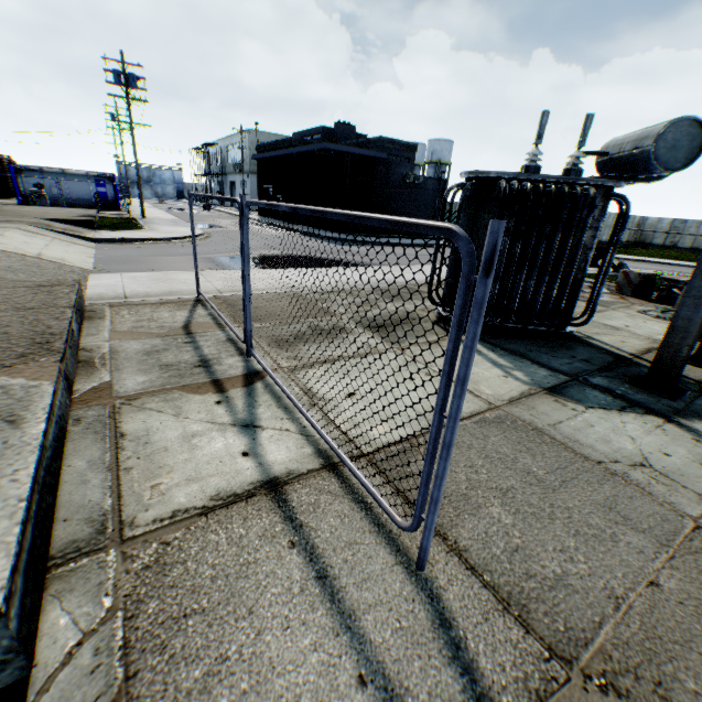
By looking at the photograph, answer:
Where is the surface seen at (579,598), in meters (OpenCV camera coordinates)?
(1.48, 1.60, 2.29)

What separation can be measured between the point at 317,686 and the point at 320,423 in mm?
2262

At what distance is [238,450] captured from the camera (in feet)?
11.0

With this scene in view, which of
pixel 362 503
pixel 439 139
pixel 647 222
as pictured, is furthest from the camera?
pixel 439 139

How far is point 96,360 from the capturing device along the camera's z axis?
15.7 feet

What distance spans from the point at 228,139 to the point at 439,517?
2494 inches

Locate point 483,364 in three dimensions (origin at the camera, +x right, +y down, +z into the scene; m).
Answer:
(2.14, 0.22, 5.73)

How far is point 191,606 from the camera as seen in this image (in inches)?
81.1

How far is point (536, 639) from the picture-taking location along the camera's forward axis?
205 centimetres

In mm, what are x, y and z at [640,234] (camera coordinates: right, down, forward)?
(33635, -13556, 40979)

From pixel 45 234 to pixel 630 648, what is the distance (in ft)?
59.3

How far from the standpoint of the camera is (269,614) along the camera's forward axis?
6.74 ft

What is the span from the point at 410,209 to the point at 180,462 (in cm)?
3189

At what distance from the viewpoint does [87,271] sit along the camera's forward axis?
33.0 feet

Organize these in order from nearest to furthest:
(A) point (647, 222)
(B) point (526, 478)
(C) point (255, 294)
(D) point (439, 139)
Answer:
(B) point (526, 478)
(C) point (255, 294)
(A) point (647, 222)
(D) point (439, 139)

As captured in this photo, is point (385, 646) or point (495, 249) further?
point (385, 646)

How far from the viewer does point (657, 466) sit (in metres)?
3.62

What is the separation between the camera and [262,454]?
10.9ft

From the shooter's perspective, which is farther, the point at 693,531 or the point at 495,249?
the point at 693,531

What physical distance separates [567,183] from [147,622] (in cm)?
794

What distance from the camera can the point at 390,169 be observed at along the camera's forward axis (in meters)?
28.7

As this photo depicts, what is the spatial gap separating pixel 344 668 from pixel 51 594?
174cm

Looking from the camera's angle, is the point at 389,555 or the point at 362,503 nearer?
the point at 389,555
